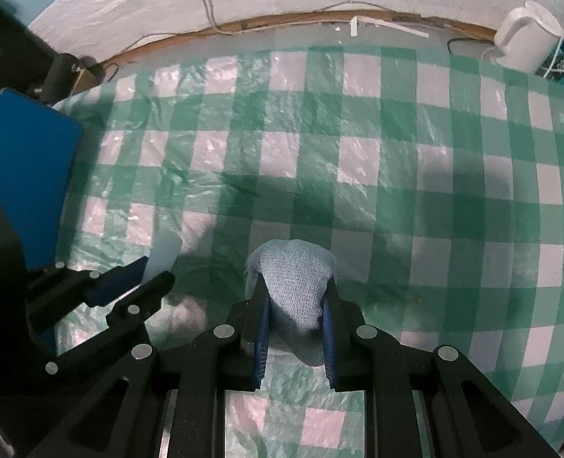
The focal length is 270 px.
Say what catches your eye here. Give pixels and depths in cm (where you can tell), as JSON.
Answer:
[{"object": "green checked tablecloth", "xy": [394, 148], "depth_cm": 17.9}, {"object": "white kettle", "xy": [525, 34]}, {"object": "rolled light-blue cloth", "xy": [291, 267], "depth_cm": 10.8}]

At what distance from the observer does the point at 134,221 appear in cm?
21.4

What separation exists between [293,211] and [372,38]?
664mm

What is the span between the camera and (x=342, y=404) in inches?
6.56

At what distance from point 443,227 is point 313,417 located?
0.172m

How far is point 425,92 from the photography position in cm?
16.8

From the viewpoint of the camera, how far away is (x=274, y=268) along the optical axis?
0.352 feet

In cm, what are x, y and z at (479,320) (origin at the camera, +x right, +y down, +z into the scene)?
(14.6, 7.2, 15.4)

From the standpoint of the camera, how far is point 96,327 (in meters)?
0.205

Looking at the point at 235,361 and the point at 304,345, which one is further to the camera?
the point at 304,345

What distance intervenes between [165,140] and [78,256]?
0.147 metres

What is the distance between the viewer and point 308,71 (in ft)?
0.600

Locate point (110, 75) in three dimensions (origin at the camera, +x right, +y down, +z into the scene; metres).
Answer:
(-0.675, -0.573, 0.757)

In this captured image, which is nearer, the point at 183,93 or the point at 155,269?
the point at 155,269

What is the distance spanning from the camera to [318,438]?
0.532ft

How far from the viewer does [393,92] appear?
0.571 feet

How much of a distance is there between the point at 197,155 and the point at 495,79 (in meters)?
0.265

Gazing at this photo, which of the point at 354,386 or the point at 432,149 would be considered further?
the point at 432,149
